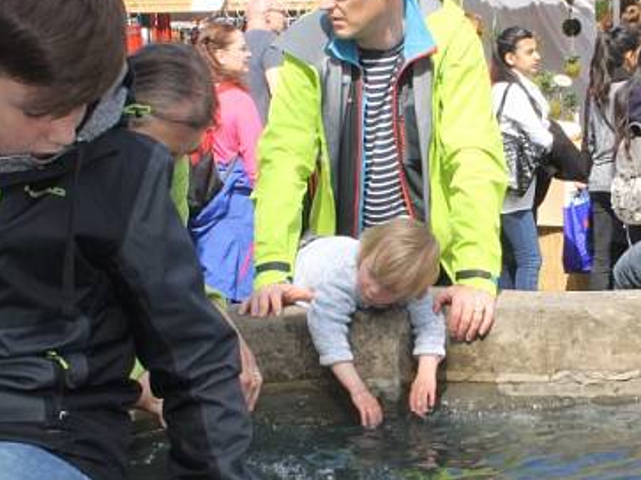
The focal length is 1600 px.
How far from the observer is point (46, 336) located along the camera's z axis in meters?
2.67

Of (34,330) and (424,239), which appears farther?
(424,239)

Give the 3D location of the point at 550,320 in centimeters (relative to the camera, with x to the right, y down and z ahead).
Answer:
(75, 26, 517)

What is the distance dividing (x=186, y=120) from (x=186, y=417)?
5.58 ft

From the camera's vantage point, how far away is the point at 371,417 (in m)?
4.96

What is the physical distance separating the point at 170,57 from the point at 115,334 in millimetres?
1748

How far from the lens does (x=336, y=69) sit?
17.2ft

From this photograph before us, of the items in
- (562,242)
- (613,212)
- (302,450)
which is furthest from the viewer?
(562,242)

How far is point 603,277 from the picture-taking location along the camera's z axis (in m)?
8.82

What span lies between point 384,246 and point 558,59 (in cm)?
2251

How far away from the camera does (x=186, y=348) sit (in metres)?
2.73

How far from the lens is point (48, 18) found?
2482 mm

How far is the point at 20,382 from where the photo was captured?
2646 millimetres

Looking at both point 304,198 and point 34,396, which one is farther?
point 304,198

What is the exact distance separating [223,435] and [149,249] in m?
0.34

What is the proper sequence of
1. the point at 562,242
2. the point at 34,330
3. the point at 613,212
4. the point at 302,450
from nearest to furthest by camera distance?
the point at 34,330
the point at 302,450
the point at 613,212
the point at 562,242

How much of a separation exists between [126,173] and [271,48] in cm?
585

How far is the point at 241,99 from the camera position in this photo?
25.6 ft

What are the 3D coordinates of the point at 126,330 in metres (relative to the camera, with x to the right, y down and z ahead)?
(-0.33, 0.16, 2.78)

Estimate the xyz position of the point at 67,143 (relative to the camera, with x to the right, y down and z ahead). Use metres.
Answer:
(-0.41, -0.16, 2.64)

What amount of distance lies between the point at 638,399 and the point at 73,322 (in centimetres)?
288

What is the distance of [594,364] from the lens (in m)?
5.18

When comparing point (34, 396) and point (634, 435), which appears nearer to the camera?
point (34, 396)
